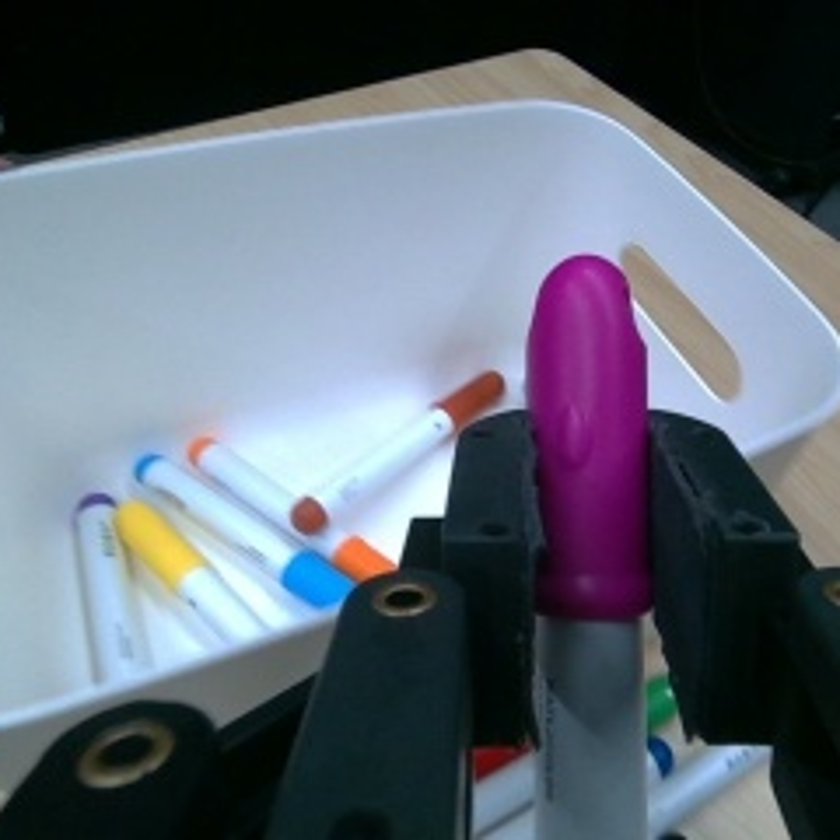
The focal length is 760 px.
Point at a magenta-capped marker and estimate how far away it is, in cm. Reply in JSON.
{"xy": [582, 355], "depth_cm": 9.7}
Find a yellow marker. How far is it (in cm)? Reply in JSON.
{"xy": [152, 537], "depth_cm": 29.6}
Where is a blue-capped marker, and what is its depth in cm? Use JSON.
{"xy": [306, 572], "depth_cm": 28.9}
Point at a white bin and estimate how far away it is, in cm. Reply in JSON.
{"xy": [253, 288], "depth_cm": 29.9}
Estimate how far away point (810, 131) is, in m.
1.594
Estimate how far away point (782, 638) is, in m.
0.071
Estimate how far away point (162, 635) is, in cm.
28.7
